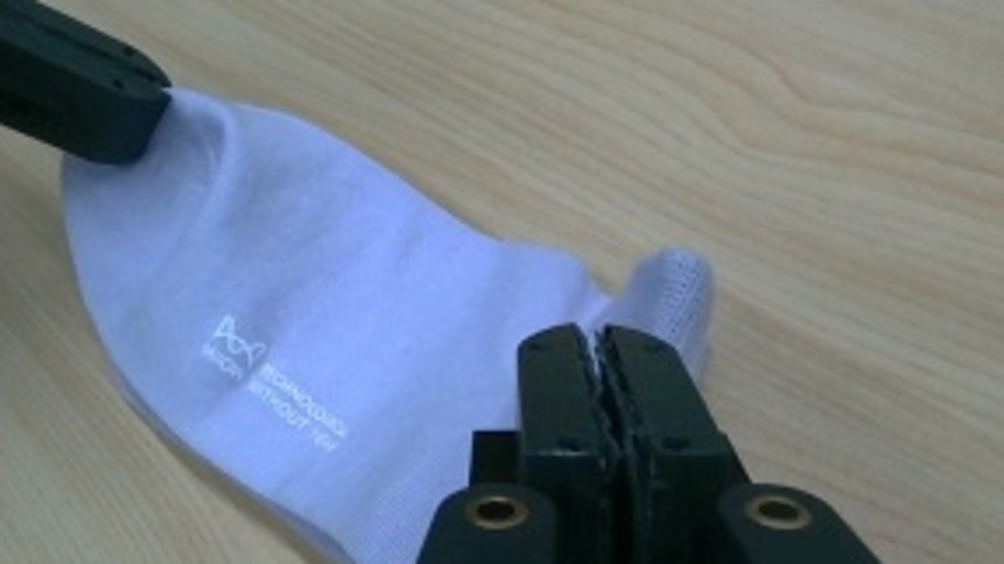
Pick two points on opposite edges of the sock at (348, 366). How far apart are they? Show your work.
Real span ≈ 8.8 cm
Endpoints: (296, 522), (410, 187)
Apparent span = sqrt((410 - 296)^2 + (522 - 187)^2) = 354 px
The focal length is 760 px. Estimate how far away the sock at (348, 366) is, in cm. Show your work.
Depth = focal length * real span / apparent span = 760 * 8.8 / 354 = 18.9 cm
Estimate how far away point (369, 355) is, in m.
0.180
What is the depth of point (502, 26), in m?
0.261
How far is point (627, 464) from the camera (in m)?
0.082
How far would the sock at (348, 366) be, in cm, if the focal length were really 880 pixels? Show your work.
Depth = focal length * real span / apparent span = 880 * 8.8 / 354 = 21.9 cm
